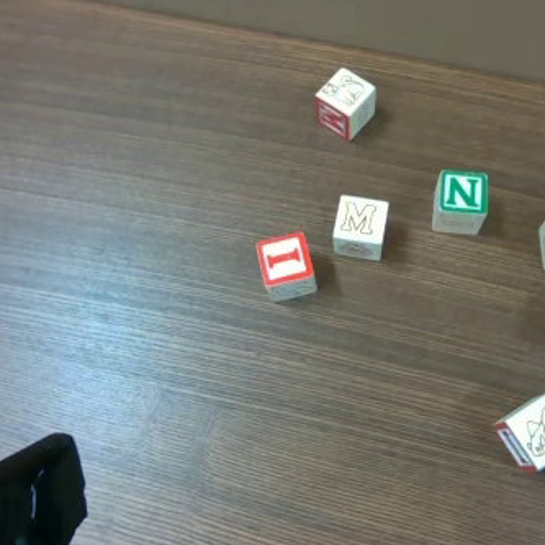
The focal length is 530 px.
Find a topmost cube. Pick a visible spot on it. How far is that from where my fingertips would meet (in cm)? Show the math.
Where the fingertips would meet: at (336, 462), depth ≈ 9.5 cm
Topmost cube: at (344, 95), depth ≈ 36.1 cm
Ahead = object depth - fingertip depth = 36.1 - 9.5 = 26.6 cm
Right of the fingertips ≈ 0.3 cm
Down from the fingertips ≈ -15.5 cm
Straight-line distance = √(ahead² + right² + down²) = √(26.6² + 0.3² + (-15.5)²) = 30.8 cm
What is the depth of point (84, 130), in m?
0.395
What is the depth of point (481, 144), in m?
0.378
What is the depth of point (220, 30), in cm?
42.5
